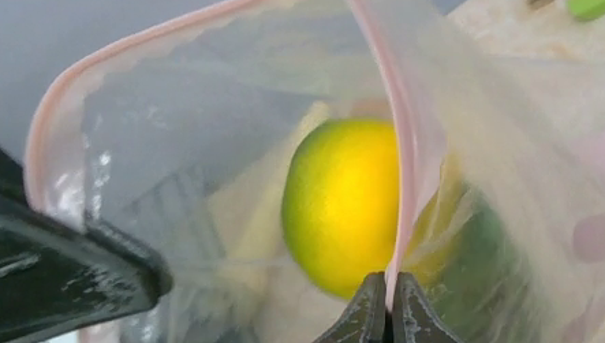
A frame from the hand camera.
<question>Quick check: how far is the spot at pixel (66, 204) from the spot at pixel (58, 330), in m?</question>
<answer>About 0.038m.</answer>
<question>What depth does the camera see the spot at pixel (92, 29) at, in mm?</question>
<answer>Around 585mm.</answer>
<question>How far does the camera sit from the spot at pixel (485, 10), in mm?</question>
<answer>Approximately 596mm.</answer>
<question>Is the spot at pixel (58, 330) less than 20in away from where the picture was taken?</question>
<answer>Yes.</answer>
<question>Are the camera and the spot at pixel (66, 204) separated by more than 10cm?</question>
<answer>Yes.</answer>
